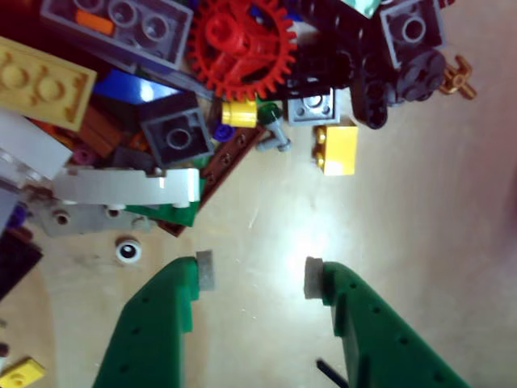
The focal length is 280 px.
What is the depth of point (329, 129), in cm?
11.0
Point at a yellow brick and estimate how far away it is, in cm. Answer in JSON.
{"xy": [22, 375], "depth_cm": 13.2}
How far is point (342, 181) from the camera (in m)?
0.126
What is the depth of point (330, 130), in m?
0.110
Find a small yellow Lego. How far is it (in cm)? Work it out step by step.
Location: (336, 141)
Endpoints: (336, 126), (336, 175)
Span in pixels = 175 - 126 = 49 px
Real span ~ 2.0 cm
Distance from the camera = focal length * real span / span in pixels = 280 * 2.0 / 49 = 11.4 cm
